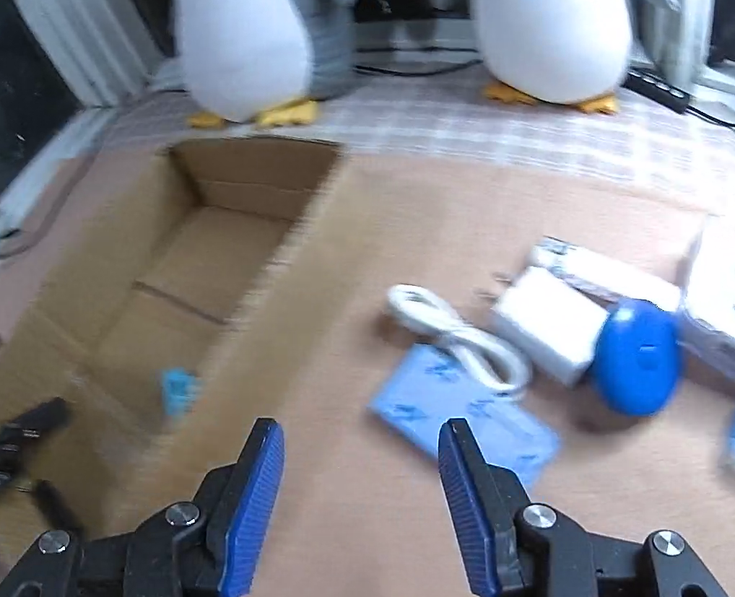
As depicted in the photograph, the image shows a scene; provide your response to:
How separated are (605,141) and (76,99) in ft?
2.368

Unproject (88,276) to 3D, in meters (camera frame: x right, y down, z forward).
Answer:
(-0.189, -0.016, 0.260)

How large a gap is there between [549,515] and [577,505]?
10.6 centimetres

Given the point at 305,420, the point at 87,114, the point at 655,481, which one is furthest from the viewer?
the point at 87,114

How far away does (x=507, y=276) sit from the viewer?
227 mm

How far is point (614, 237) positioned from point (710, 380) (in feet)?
0.316

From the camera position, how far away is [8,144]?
468 millimetres

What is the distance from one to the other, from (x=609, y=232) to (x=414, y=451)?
0.162 m

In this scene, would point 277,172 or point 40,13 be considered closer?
point 277,172

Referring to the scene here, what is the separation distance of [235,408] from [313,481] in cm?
5.0

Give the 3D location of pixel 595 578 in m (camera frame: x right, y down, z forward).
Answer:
(0.038, 0.046, 0.056)

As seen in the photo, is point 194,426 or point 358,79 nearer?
point 194,426

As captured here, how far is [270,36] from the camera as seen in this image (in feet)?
1.051

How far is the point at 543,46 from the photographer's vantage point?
255 mm

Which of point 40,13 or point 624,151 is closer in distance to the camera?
point 624,151

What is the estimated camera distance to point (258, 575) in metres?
0.168

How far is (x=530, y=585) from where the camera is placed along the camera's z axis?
0.060m

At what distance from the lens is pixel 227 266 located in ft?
0.902

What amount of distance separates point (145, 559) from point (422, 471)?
140mm

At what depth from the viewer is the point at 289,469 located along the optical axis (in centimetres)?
19.6

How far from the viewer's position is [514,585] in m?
0.060

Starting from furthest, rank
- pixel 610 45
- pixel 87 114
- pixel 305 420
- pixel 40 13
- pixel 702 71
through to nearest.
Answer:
pixel 87 114, pixel 40 13, pixel 702 71, pixel 610 45, pixel 305 420

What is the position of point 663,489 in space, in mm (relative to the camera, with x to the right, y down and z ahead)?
(127, 80, 146)
